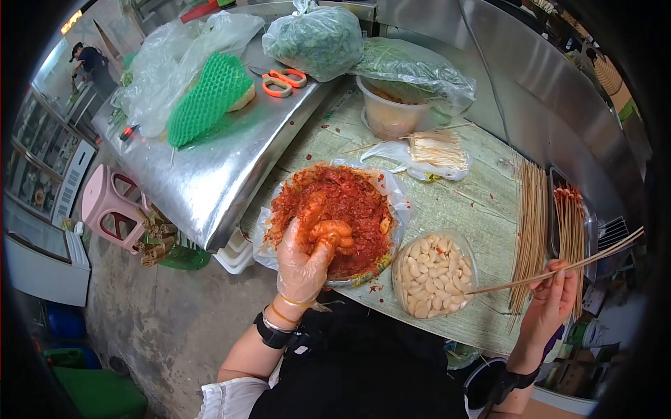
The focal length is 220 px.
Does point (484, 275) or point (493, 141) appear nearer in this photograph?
point (484, 275)

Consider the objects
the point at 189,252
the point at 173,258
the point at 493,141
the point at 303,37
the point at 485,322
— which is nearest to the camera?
the point at 303,37

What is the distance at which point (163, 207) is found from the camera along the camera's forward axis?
0.311 meters

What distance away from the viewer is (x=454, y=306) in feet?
0.939

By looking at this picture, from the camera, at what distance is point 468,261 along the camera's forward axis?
31.2 centimetres

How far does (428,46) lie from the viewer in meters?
0.384

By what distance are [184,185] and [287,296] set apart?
0.867 ft

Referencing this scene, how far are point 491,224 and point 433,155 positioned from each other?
0.684ft

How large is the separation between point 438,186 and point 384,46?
1.049 feet

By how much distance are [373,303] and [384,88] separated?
405 millimetres

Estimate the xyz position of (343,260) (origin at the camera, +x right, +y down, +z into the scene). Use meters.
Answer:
(0.019, 0.090, 0.370)

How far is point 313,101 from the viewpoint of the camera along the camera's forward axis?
0.416 metres

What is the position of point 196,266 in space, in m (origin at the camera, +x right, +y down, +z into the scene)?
(-0.688, 0.291, 0.912)

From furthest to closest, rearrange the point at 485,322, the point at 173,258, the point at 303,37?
the point at 173,258 → the point at 485,322 → the point at 303,37

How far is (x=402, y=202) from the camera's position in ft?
1.038

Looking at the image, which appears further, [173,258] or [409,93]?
[173,258]

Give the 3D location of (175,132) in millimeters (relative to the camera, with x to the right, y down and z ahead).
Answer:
(-307, -151, 320)

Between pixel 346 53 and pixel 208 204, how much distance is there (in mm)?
359

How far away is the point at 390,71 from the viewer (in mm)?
320

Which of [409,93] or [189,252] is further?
[189,252]

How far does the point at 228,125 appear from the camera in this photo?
1.181 feet

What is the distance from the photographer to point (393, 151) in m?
0.438

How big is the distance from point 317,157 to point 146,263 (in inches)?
30.03
